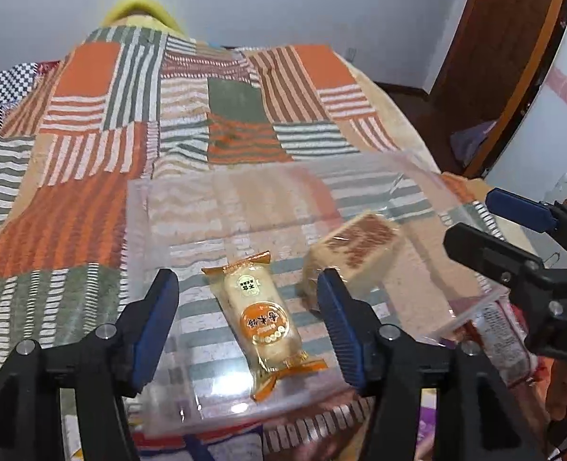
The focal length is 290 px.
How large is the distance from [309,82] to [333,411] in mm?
589

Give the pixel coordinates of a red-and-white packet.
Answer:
[501, 335]

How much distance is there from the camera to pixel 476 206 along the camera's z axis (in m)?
0.33

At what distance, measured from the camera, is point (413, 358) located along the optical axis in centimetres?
6.9

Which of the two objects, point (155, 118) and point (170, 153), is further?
point (155, 118)

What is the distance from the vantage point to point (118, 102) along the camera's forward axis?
41.2 centimetres

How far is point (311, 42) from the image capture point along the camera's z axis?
1455 millimetres

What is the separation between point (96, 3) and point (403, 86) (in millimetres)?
2167

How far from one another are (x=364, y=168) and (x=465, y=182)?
175mm

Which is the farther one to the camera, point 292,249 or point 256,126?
point 256,126

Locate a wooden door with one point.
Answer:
[510, 36]

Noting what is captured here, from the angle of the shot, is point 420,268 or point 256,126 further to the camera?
point 256,126

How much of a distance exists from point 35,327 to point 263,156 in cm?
35.6

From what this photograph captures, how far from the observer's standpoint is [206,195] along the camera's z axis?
11.44 inches

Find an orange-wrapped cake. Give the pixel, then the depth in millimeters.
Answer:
(266, 321), 185 millimeters

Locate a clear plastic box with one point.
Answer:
(154, 226)

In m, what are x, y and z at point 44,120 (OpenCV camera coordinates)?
(-0.404, -0.179, 0.347)

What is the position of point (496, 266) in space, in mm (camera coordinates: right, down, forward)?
(92, 18, 100)

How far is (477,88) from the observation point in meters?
1.55

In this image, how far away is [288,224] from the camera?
0.903ft

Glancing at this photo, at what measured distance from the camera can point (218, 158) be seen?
38.3cm
